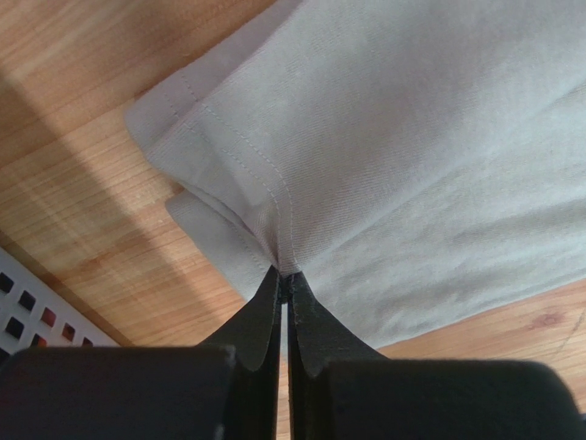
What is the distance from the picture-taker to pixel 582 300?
0.640 feet

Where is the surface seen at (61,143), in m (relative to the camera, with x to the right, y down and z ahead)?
(-0.079, -0.026, 0.133)

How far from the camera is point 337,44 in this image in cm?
11.9

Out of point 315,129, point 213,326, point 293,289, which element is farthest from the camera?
point 213,326

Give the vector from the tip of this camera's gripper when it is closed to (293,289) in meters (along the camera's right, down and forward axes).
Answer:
(0.003, 0.000, -0.034)

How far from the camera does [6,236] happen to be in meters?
0.155

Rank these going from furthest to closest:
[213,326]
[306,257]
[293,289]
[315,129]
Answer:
[213,326]
[306,257]
[315,129]
[293,289]

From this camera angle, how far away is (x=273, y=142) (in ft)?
0.448

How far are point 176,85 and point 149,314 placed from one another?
0.111 metres

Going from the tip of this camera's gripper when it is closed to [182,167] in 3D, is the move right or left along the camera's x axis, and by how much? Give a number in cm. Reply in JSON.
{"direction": "left", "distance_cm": 3.6}

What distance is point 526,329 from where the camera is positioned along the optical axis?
20.6 cm

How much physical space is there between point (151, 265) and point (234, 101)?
0.268 feet

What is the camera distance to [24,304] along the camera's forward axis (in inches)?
5.61

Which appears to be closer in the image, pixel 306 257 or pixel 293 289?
pixel 293 289

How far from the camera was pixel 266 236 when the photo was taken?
15.4cm

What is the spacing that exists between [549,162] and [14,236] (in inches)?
8.16

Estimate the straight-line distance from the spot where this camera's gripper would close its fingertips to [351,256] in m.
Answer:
0.034

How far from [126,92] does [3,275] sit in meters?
0.081

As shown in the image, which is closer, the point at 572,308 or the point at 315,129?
the point at 315,129

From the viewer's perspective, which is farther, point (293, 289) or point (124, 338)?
point (124, 338)

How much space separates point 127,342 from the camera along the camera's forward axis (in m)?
0.197

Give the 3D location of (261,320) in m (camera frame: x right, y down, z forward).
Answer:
(-0.007, 0.023, 0.091)

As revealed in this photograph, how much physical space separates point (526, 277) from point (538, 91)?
0.087m

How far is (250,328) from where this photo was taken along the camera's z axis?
8.6 centimetres

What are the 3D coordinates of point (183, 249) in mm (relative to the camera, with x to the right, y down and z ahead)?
(-45, 12, 163)

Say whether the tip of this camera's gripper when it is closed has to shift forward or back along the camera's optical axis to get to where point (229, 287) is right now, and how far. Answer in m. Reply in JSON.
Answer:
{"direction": "forward", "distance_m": 0.028}

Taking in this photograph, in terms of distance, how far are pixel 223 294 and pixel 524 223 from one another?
13.1 cm
